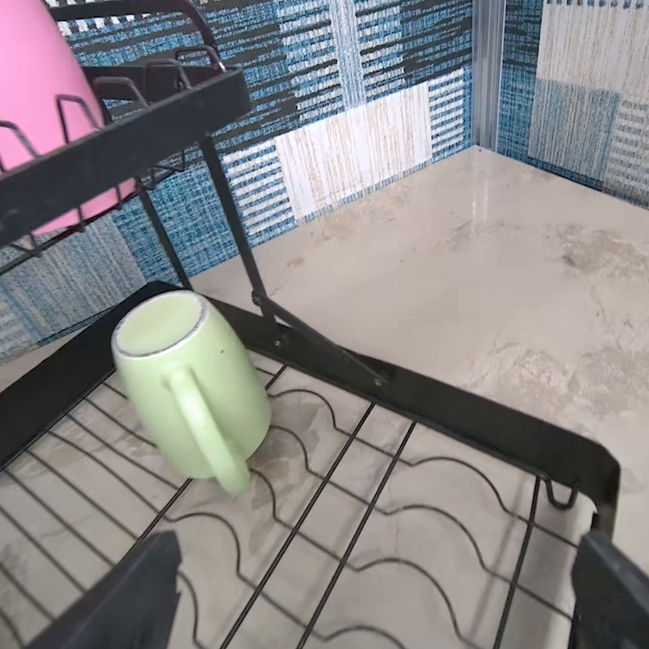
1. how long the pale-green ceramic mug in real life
127 mm
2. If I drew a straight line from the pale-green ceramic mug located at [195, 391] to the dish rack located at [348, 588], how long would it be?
142 mm
